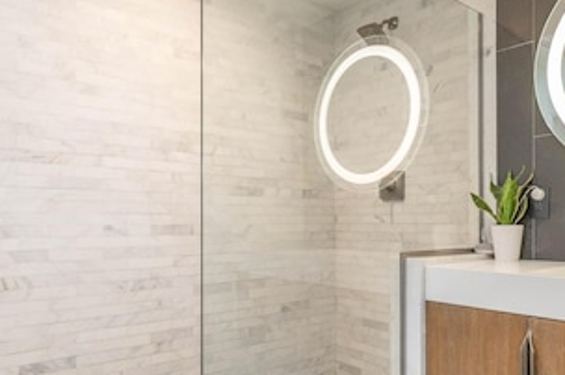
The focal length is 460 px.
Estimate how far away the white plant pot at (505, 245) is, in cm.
203.7
